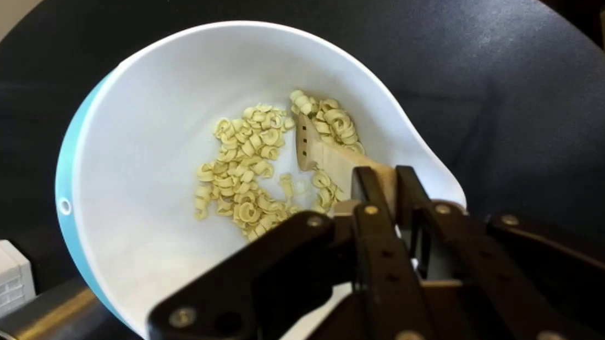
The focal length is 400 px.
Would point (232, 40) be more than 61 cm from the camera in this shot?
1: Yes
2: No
2: No
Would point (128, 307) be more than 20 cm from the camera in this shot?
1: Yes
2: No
1: Yes
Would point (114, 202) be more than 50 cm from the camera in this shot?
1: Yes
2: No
2: No
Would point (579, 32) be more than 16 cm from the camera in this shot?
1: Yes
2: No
1: Yes
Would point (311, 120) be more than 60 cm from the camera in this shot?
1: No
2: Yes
1: No
